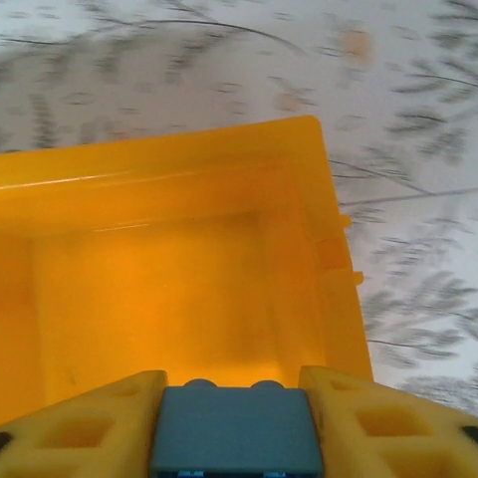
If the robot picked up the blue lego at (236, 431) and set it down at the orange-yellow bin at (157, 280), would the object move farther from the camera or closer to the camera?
farther
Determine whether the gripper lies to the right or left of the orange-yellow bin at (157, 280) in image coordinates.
right
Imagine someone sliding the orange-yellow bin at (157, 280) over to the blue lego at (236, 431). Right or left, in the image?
right
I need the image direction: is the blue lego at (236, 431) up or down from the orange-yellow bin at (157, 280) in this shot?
down
